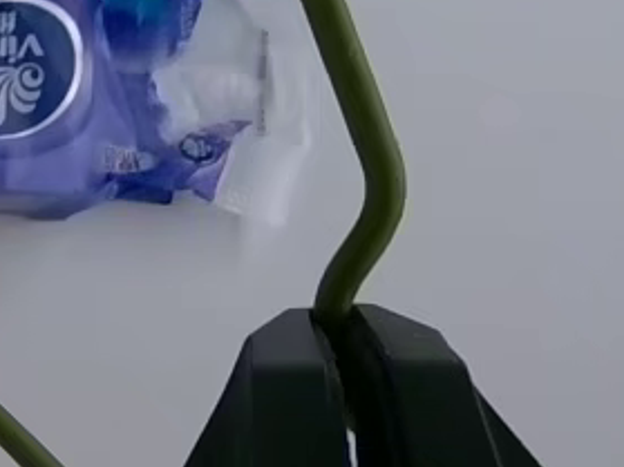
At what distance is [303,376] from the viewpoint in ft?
0.256

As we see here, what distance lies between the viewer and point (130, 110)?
0.627m

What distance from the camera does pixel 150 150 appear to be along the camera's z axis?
2.079 ft

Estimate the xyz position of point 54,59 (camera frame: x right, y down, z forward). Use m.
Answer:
(-0.163, -0.111, 0.556)

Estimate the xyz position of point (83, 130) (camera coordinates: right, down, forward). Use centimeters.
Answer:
(-14.9, -6.7, 57.3)

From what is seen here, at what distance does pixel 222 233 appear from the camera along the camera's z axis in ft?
2.170

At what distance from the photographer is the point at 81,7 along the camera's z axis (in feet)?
1.888

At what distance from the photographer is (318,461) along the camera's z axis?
0.068m

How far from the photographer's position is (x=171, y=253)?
0.649 m

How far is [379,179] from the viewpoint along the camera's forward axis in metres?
0.097

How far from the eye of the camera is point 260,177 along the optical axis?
2.164 feet
